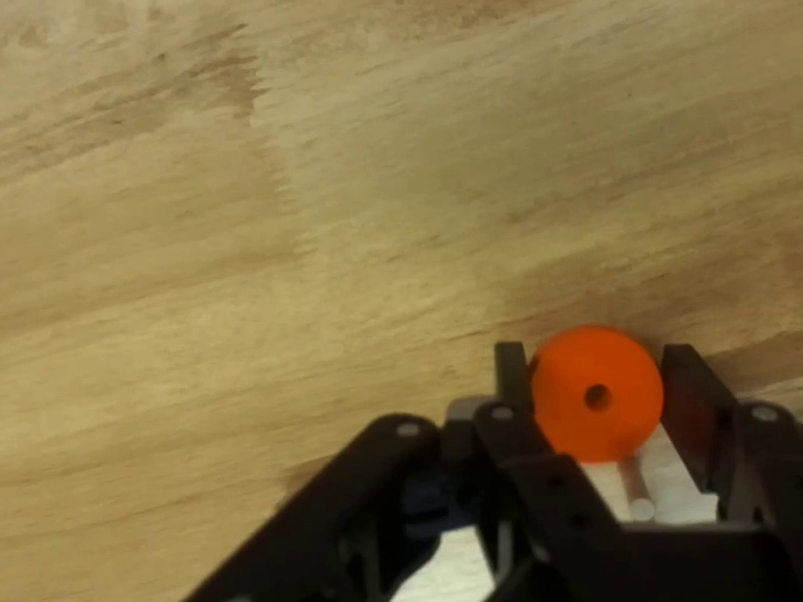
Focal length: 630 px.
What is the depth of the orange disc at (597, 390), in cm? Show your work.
Physical size ≈ 3.5 cm
Edges: (589, 326), (606, 461)
Apparent size = sqrt((606 - 589)^2 + (461 - 326)^2) = 136 px
Distance = focal length * physical size / apparent size = 630 * 3.5 / 136 = 16.2 cm
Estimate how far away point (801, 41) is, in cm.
16.8
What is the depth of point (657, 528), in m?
0.097
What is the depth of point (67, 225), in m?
0.198
